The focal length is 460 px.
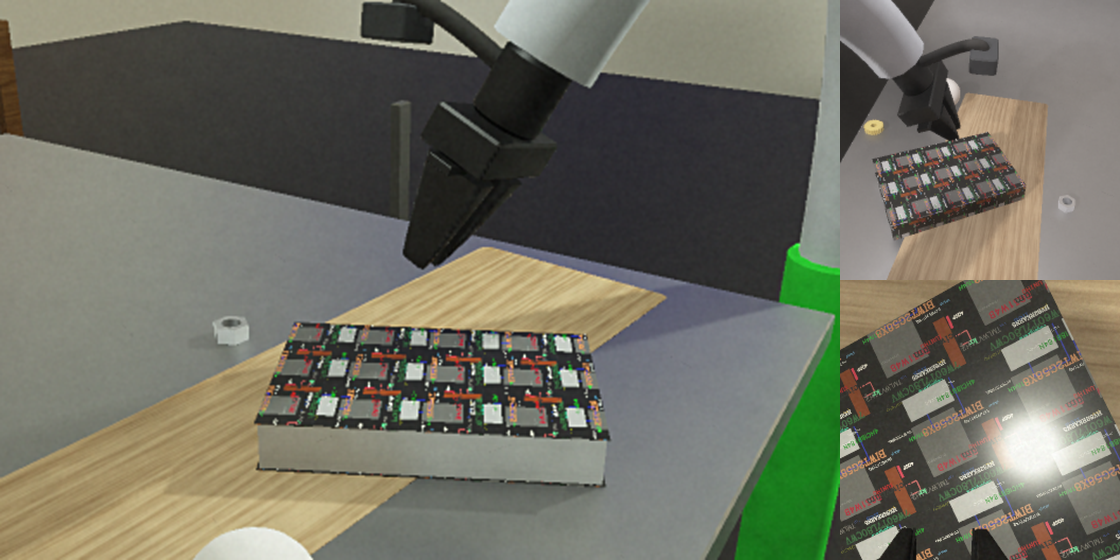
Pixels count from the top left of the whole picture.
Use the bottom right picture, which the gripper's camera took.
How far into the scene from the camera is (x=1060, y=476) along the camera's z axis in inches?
8.44

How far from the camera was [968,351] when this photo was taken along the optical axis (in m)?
0.22

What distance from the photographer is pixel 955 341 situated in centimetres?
22.2

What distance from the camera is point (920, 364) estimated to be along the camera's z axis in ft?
0.73

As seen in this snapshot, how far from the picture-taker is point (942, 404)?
222mm

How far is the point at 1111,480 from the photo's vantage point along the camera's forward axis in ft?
0.69

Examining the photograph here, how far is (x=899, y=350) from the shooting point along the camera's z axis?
22.6 cm

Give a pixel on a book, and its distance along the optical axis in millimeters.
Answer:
(1007,463), 218 millimeters
